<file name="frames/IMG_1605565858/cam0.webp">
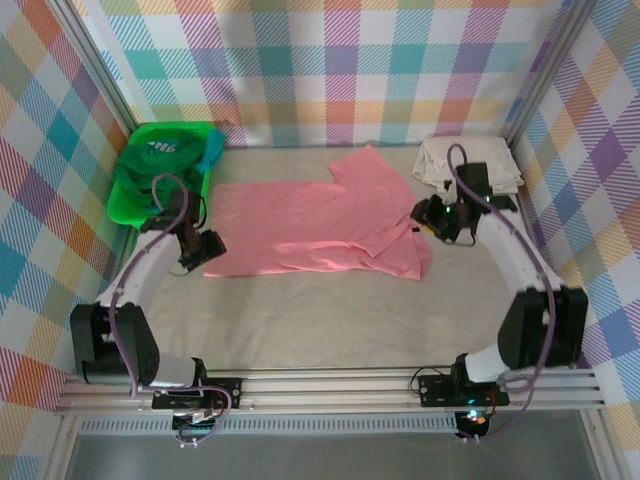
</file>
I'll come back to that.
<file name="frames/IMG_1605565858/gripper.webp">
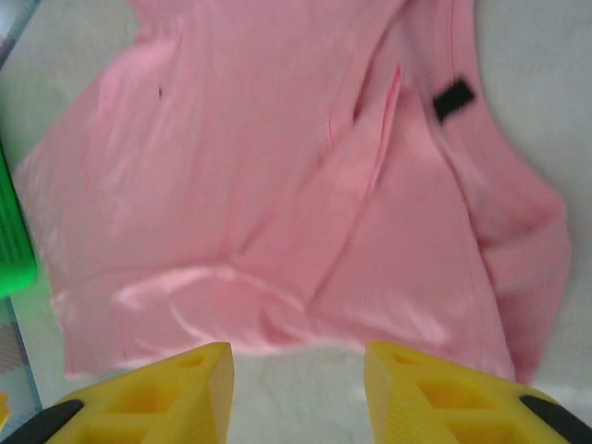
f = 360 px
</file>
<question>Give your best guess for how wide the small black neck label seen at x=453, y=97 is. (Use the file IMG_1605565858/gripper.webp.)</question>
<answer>Approximately 14 mm.</answer>
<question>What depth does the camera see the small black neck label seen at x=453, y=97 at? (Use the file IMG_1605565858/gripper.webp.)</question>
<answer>Approximately 200 mm.</answer>
